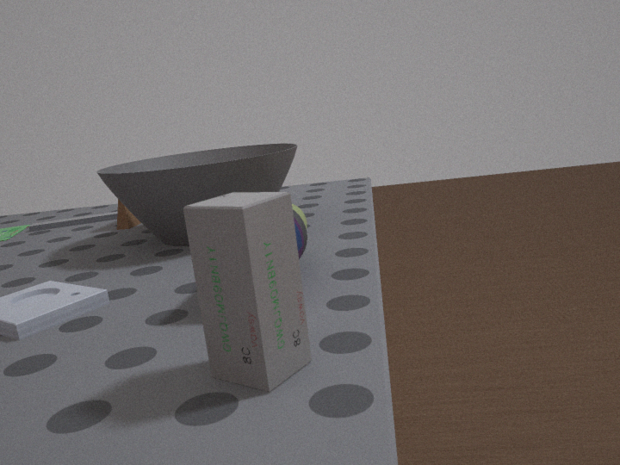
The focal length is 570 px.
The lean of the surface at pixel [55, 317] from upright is 0°.
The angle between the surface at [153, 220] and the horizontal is 56°.
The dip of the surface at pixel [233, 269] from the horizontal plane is 90°.
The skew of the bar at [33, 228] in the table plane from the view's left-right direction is 11°.
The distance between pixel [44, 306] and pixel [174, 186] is 0.134m.
